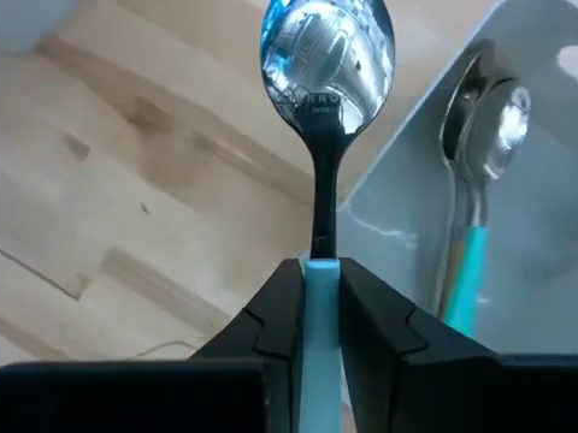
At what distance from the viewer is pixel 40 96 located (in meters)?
0.249

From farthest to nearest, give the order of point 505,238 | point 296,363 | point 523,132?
point 505,238 > point 523,132 > point 296,363

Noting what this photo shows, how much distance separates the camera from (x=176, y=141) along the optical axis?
0.813 feet

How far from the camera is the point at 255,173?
9.73 inches

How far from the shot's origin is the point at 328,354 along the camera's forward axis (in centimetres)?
9.2

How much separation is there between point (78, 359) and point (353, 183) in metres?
0.205

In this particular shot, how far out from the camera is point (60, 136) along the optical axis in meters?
0.248

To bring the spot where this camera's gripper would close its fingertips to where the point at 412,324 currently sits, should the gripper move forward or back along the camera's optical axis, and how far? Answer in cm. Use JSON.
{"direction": "back", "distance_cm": 4.1}

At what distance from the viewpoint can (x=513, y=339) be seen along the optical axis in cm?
23.3

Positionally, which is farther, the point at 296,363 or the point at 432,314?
the point at 432,314

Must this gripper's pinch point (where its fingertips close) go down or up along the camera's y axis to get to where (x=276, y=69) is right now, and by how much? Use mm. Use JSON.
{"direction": "up", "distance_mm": 56}

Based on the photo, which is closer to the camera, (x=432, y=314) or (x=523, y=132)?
(x=523, y=132)

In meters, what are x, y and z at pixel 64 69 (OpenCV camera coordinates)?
(-0.145, -0.095, 0.249)

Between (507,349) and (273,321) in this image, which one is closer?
(273,321)

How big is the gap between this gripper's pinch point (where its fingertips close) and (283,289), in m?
0.028

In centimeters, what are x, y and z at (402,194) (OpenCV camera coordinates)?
(7.1, -1.4, 24.4)

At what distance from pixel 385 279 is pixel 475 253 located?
0.054 m

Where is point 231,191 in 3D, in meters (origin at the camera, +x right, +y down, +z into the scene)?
(-0.036, -0.016, 0.247)

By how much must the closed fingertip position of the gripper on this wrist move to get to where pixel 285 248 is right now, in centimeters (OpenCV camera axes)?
(-1.2, 0.2, 13.7)

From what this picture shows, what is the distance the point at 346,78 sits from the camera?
99mm

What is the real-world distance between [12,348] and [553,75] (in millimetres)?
383

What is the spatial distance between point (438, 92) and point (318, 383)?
0.210 metres

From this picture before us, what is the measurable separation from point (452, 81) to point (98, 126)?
224 mm

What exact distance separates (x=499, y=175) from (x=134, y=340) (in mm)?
243

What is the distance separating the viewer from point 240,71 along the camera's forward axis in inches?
9.78

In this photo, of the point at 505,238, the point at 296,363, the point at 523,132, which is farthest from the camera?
the point at 505,238

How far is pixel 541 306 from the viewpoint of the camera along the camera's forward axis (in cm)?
22.7
